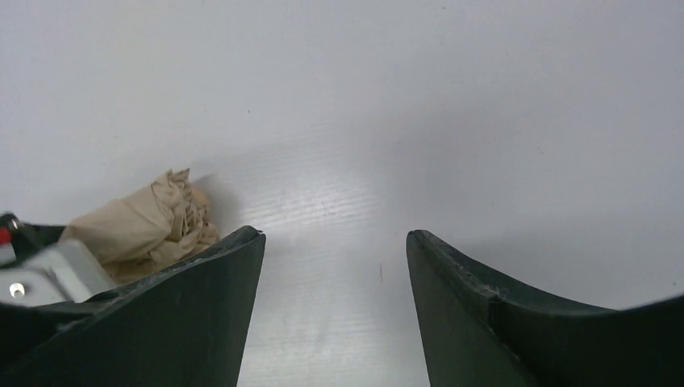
### whats closer to the camera the spot at column 602, row 280 or the spot at column 281, row 21
(A) the spot at column 281, row 21 (B) the spot at column 602, row 280
B

### The spot at column 277, row 151: less than 8 in from camera?
(A) Yes (B) No
B

### Range to the spot at column 196, row 250?
(A) 4.5 in (B) 19.0 in (C) 11.8 in (D) 7.3 in
C

### So how far is the spot at column 344, row 193 from the spot at column 389, row 161?
(A) 1.9 in (B) 1.2 in (C) 0.7 in
A

### Looking at this photo, what's the depth of the spot at column 333, row 58?
(A) 18.0 in (B) 12.8 in
B

### What is the depth value of the spot at column 344, row 193?
(A) 3.0 in (B) 7.6 in (C) 4.8 in (D) 12.2 in
D

